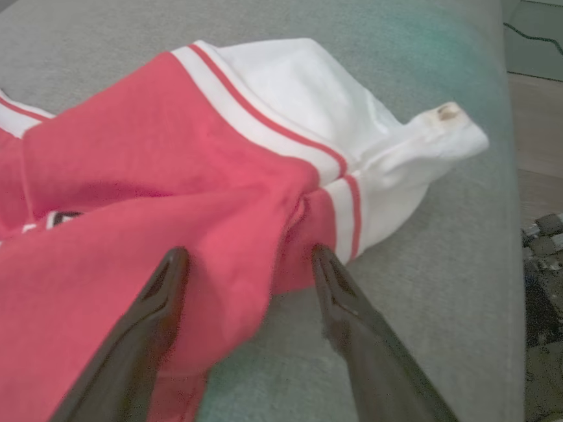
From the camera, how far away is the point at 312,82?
5.51 inches

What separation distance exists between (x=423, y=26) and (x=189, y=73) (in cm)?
19.0

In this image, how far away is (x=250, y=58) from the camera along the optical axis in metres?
0.146

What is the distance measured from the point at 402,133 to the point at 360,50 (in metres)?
0.125

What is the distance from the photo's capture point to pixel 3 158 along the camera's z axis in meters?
0.121

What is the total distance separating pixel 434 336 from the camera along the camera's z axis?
0.131 m

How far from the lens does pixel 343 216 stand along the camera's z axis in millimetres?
110

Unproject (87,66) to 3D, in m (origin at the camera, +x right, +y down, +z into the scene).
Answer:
(-0.124, -0.093, 0.195)

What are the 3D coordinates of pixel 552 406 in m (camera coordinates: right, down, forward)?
(0.236, 0.170, 0.278)

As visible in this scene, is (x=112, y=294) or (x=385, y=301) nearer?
(x=112, y=294)

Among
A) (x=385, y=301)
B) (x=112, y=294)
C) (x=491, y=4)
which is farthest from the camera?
(x=491, y=4)

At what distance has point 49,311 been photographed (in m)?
0.096

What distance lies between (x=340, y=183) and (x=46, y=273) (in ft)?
0.338

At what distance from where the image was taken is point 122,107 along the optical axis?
0.417 feet

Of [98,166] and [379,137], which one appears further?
[379,137]

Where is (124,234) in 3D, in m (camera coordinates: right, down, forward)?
(-0.053, 0.008, 0.101)

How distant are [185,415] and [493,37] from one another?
30.4cm

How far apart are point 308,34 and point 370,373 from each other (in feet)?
0.709

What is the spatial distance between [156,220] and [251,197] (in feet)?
0.108

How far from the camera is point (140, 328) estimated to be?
0.224ft

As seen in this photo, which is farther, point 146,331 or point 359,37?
point 359,37

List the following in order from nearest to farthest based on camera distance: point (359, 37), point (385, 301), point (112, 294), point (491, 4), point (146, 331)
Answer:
point (146, 331)
point (112, 294)
point (385, 301)
point (359, 37)
point (491, 4)

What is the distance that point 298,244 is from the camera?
0.106m
